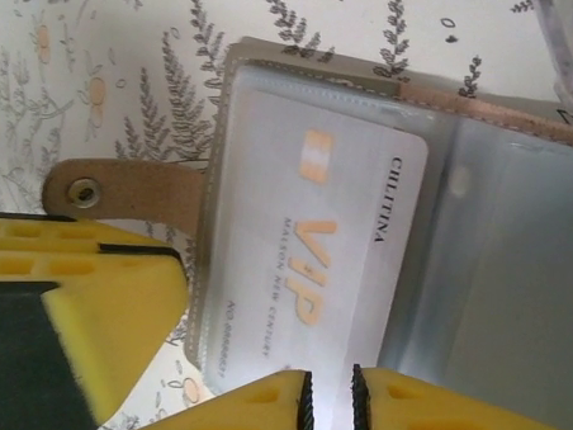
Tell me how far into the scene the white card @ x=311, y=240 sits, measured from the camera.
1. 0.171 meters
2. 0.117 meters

2.

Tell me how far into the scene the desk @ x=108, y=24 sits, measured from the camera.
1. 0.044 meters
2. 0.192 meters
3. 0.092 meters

2.

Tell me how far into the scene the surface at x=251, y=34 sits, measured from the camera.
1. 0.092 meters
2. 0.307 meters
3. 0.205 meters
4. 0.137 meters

4.

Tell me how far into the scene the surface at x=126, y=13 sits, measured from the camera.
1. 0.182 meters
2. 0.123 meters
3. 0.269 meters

1.

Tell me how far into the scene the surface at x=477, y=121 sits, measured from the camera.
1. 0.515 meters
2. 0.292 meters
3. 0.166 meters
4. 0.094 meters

4.

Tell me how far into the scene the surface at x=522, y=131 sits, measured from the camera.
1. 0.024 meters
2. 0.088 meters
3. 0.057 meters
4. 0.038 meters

2.

